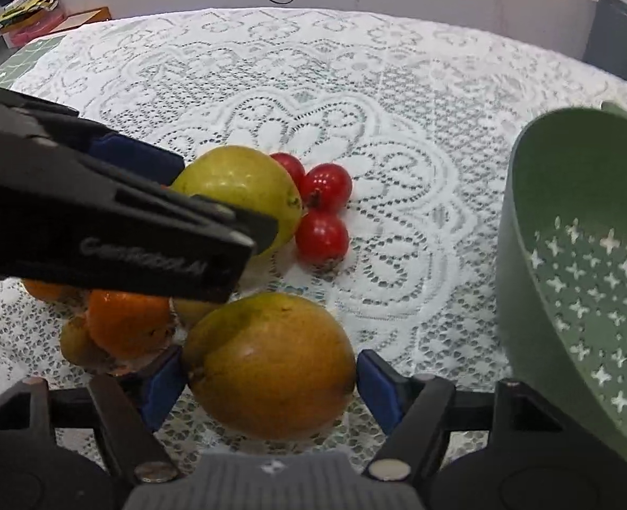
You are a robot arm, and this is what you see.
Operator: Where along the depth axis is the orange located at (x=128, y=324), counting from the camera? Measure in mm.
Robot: approx. 166 mm
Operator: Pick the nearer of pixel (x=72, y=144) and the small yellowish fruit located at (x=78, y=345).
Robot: pixel (x=72, y=144)
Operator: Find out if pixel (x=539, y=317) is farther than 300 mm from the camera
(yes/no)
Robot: no
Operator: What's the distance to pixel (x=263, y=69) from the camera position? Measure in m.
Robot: approx. 0.351 m
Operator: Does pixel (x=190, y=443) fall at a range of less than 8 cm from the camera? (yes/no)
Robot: no
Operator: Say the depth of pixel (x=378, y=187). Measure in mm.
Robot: approx. 255 mm
